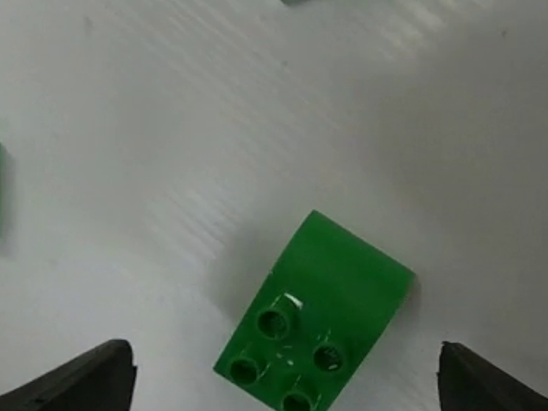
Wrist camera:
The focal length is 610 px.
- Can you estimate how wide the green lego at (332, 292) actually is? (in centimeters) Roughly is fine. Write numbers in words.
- three centimetres
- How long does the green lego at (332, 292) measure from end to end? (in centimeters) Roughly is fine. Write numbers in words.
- five centimetres
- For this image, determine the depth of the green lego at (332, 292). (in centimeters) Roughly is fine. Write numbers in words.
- fifteen centimetres
